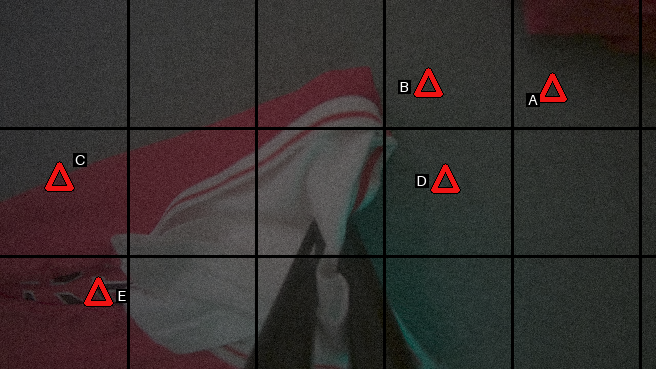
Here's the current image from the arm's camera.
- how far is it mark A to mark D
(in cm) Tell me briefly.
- Close to 6.5cm.
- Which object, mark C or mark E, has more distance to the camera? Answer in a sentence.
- Mark C sits farther back.
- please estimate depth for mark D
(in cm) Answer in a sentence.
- I'd estimate 12.5cm.
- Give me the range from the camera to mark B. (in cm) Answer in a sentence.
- Mark B sits about 12.8cm away.
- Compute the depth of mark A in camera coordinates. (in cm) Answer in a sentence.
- It's roughly 11.6cm from the lens.
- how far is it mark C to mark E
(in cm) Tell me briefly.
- Around 10.2cm, point to point.
